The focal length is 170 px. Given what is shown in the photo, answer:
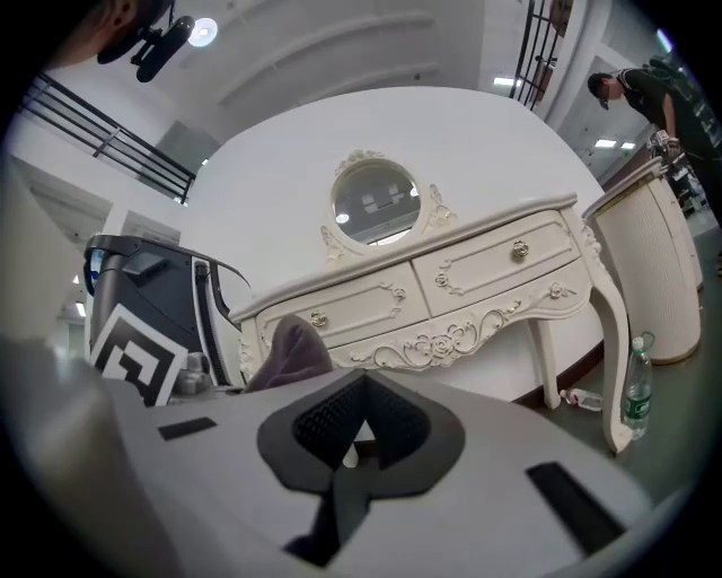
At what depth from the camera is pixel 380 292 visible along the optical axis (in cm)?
32.7

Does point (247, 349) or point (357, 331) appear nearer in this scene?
point (357, 331)

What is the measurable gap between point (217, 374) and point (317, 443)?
573 mm

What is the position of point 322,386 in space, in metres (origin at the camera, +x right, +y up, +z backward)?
(-0.023, -0.054, -0.084)

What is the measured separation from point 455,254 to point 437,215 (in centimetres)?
50.5

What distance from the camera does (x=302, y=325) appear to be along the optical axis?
181mm

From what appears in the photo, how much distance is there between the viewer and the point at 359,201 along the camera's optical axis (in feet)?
2.84

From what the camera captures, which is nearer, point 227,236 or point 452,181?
point 452,181

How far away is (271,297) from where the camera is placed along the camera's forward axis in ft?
1.14

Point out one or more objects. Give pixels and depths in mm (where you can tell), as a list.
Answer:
- tabletop (438, 239): 299 mm
- small oval mirror (372, 209)
- cloth (288, 352): 163 mm

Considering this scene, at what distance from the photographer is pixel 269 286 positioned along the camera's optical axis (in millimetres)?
879

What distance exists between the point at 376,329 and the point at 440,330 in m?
0.12

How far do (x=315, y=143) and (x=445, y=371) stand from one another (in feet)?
5.29

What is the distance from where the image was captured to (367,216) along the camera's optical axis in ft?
2.75

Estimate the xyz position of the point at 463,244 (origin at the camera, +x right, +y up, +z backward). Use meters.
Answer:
(0.191, 0.083, -0.299)

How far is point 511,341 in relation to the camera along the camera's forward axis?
55.9 cm

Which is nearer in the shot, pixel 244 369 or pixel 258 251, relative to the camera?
pixel 244 369

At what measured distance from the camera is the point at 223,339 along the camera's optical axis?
0.46 meters
